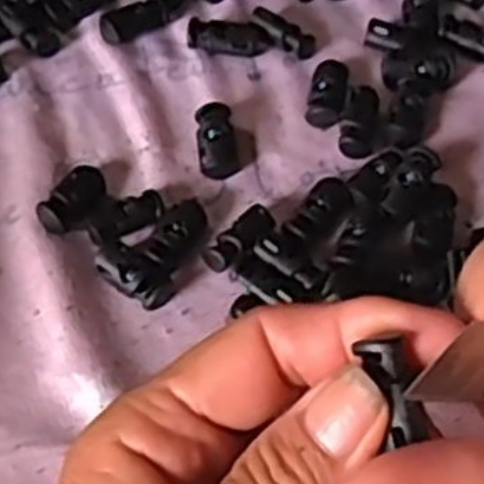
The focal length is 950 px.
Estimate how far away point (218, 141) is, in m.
0.34
